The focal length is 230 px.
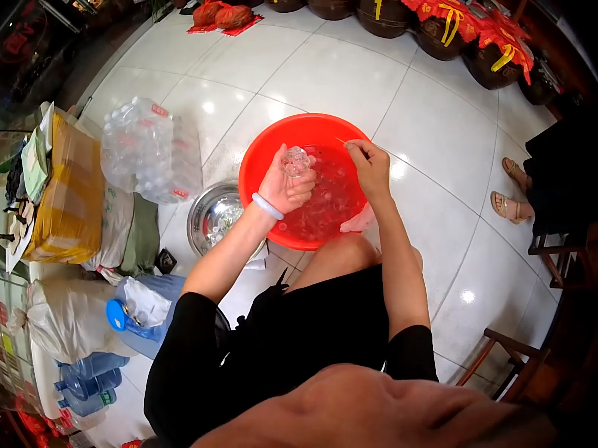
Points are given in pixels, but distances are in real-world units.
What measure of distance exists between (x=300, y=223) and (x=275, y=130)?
30.1 cm

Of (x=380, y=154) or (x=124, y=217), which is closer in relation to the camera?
(x=380, y=154)

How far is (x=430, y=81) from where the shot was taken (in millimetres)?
837

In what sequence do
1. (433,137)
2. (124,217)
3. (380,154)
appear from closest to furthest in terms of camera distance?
(380,154) → (124,217) → (433,137)

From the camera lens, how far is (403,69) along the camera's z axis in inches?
34.48

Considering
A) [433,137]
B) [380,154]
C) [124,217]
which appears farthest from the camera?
[433,137]

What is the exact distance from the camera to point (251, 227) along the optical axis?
1.207 ft

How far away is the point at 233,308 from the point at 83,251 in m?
0.641

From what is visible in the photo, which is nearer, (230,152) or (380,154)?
(380,154)

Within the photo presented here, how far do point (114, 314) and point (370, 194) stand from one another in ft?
2.541

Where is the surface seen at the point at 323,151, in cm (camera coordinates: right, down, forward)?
(7.8, -22.4, 69.0)

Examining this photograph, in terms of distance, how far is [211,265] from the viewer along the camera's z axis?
1.168 ft

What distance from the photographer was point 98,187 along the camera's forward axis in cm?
55.7

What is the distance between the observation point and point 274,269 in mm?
831

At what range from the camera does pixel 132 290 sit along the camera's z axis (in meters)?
0.548

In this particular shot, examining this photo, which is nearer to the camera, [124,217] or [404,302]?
[404,302]

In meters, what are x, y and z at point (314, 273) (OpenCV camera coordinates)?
(0.032, 0.096, 0.444)

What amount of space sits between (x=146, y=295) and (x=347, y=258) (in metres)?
0.567

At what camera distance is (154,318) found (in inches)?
20.46

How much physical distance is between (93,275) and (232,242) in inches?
32.90

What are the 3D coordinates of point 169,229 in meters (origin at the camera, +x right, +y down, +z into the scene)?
(-0.574, 0.026, 0.906)

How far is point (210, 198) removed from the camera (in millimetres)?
824

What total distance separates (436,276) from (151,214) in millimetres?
1223
